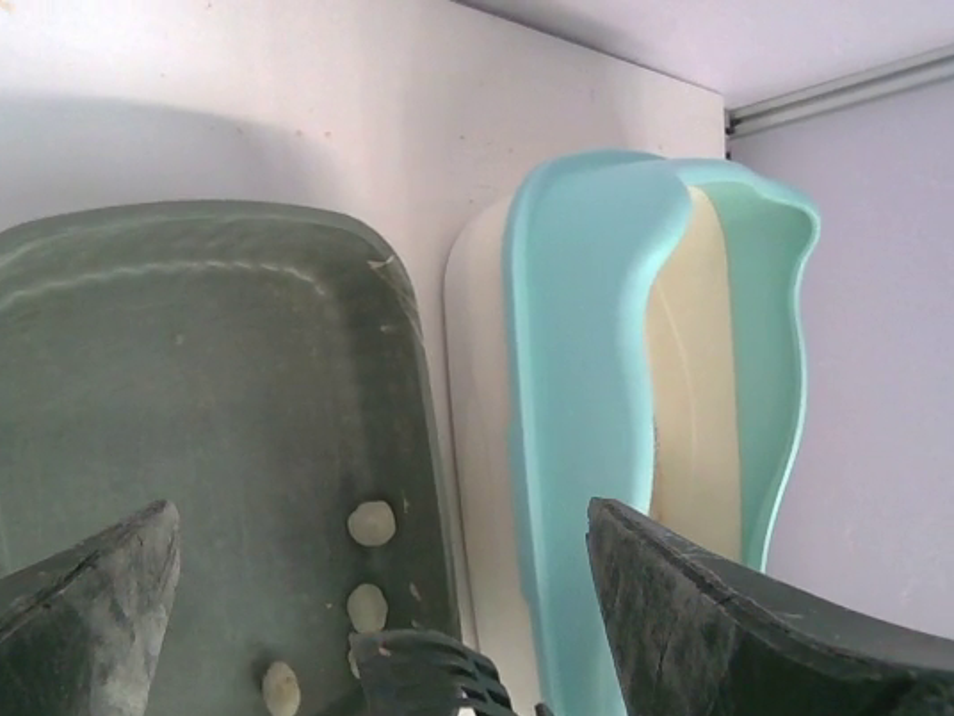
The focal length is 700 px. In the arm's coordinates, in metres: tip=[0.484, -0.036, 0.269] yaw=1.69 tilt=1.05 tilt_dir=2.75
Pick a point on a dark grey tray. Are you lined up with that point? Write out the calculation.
Dark grey tray: pixel (214, 357)
Going straight down, the gripper lands at: (56, 462)
Error right in the image ≈ 0.085 m
Error up in the image ≈ 0.056 m
Image right, in the arm's axes = (cos(yaw), sin(yaw)) = (cos(1.69), sin(1.69)) = (-0.119, 0.993)
Image up, in the arm's axes = (-sin(yaw), cos(yaw)) = (-0.993, -0.119)
Move = error right × image right + error up × image up = 0.085 × (-0.119, 0.993) + 0.056 × (-0.993, -0.119) = (-0.066, 0.078) m
Goal = tip + move = (0.484, -0.036) + (-0.066, 0.078) = (0.418, 0.042) m
Distance to move = √((-0.066)² + 0.078²) = 0.102 m
Lined up (within 0.02 m)? 0.102 ≥ 0.02, so no
